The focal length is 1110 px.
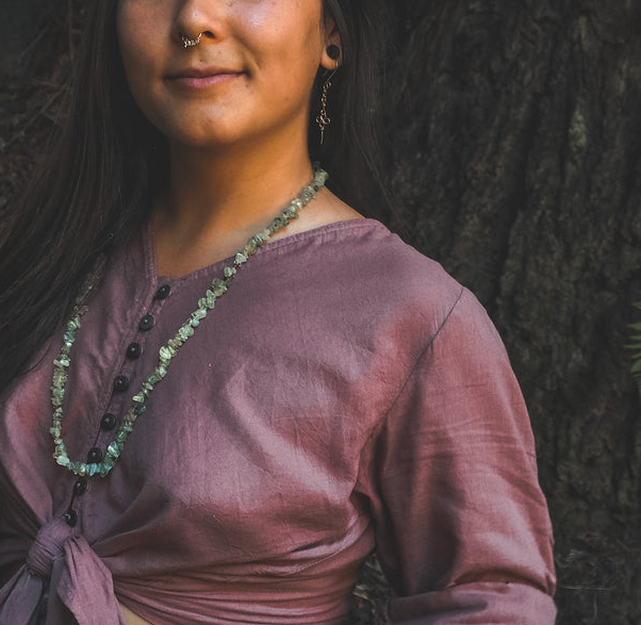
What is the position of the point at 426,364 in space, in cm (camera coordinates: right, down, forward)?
(14, 7, 147)

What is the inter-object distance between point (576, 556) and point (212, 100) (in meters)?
1.43

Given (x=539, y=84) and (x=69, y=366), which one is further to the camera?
(x=539, y=84)

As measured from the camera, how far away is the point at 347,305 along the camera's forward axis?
1.52 m

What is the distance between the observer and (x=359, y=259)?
62.6 inches

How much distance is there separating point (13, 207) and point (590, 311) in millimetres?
1703

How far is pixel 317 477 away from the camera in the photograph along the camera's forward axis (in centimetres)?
146

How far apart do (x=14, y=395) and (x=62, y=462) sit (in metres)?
0.14

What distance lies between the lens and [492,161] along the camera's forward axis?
2.57 meters

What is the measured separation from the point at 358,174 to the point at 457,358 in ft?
1.57

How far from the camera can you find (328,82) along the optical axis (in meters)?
1.83

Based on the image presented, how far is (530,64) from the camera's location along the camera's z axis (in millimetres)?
2523

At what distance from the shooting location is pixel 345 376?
1.46 metres

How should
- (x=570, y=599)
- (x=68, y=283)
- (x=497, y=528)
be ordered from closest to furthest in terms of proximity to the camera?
(x=497, y=528), (x=68, y=283), (x=570, y=599)

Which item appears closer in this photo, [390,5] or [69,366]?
[69,366]

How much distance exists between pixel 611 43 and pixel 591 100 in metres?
0.13

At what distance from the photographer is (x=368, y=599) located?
2689 millimetres

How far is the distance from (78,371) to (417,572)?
1.89 feet

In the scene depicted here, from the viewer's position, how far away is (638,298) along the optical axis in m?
2.41

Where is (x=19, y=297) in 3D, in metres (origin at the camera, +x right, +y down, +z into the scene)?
(-0.49, -0.02, 1.77)

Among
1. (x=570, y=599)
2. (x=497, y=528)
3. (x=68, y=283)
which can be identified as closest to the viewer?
(x=497, y=528)

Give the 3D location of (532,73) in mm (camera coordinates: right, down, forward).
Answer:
(470, -530, 2523)
